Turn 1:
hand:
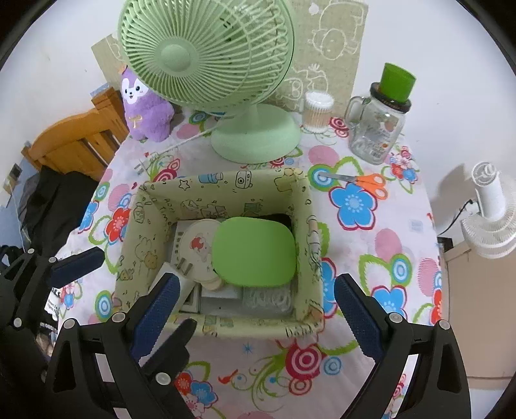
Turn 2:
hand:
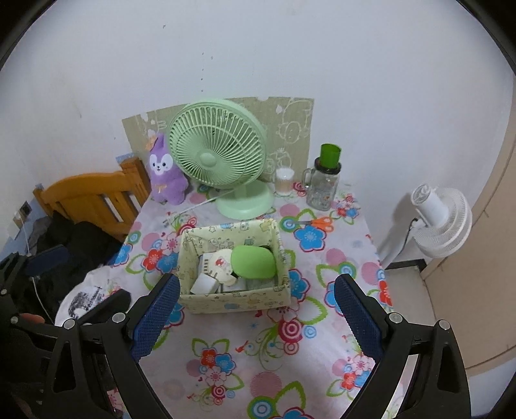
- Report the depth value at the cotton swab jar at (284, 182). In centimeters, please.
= 57
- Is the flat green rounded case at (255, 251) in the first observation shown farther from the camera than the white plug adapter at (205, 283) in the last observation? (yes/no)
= no
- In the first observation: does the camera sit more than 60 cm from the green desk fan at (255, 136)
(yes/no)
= no
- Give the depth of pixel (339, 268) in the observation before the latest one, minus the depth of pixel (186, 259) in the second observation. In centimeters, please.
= -13
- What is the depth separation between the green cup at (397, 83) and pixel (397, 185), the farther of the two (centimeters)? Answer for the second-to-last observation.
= 12
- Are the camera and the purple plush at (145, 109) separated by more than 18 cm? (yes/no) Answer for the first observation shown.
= yes
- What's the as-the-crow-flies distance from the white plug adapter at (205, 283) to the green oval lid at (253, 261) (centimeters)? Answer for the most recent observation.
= 10
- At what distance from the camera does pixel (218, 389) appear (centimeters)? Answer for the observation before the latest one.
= 19
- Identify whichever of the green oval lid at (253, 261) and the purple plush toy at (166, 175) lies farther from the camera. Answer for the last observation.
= purple plush toy
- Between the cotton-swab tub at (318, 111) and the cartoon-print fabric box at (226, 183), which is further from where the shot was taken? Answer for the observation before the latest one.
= cotton-swab tub
